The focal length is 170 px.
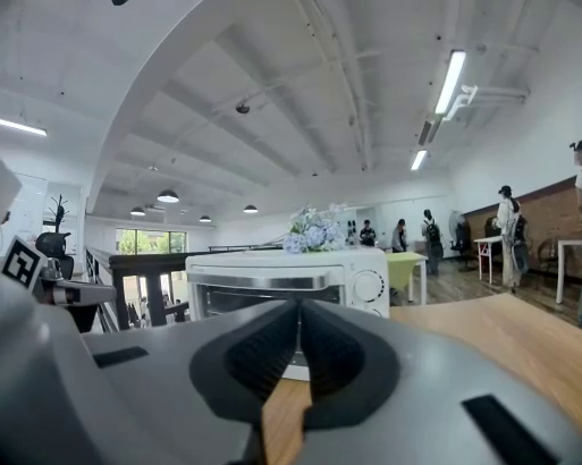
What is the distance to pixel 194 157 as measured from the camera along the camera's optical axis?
4004mm

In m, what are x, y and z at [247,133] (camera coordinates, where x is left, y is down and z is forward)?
(1.093, -2.410, 3.723)

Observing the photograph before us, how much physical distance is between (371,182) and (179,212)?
713.4 centimetres

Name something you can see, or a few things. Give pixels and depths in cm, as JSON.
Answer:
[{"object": "oven", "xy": [285, 280], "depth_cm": 26.9}]

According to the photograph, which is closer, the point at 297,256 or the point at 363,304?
the point at 363,304

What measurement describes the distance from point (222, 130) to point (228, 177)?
7.293 ft

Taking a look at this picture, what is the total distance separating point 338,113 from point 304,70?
4.263 feet

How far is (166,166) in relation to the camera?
4256mm

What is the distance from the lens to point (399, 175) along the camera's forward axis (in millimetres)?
4775

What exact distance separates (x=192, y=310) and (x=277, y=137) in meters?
4.433

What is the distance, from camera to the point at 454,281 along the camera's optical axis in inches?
106.64

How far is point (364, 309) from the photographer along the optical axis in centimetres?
25.1

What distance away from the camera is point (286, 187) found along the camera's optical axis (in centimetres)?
600.0

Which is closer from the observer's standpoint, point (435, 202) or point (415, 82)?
point (415, 82)

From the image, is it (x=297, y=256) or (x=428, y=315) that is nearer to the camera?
(x=297, y=256)

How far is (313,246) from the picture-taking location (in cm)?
33.3

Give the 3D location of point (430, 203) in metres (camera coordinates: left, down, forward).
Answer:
(-4.404, -0.833, 4.354)

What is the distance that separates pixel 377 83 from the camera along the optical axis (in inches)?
81.06
